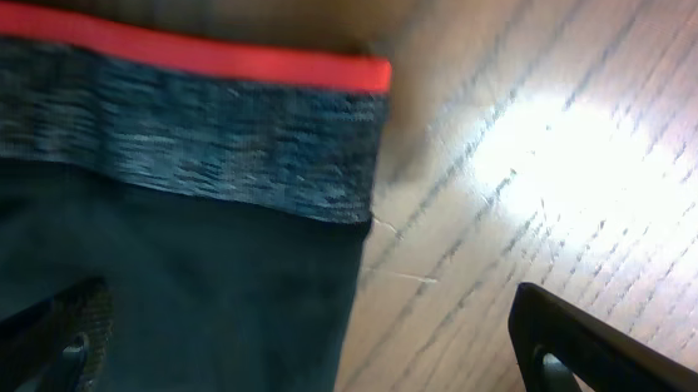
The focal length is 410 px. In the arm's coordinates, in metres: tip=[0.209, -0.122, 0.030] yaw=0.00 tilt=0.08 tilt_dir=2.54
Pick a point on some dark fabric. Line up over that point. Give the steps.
Dark fabric: at (268, 145)
Going straight down, the gripper lands at: (319, 228)
Error right in the image ≈ -0.014 m
Error up in the image ≈ 0.029 m
Image right, in the arm's axes = (cos(yaw), sin(yaw)) = (cos(0.00), sin(0.00)) = (1.000, 0.000)
Image up, in the arm's axes = (-sin(yaw), cos(yaw)) = (0.000, 1.000)
Move = error right * image right + error up * image up = -0.014 * (1.000, 0.000) + 0.029 * (0.000, 1.000) = (-0.014, 0.029) m
Goal = tip + move = (0.209, -0.122) + (-0.014, 0.029) = (0.195, -0.093) m
Distance to move = sqrt((-0.014)^2 + 0.029^2) = 0.032 m
Lined up already (within 0.02 m)? 0.032 >= 0.02, so no
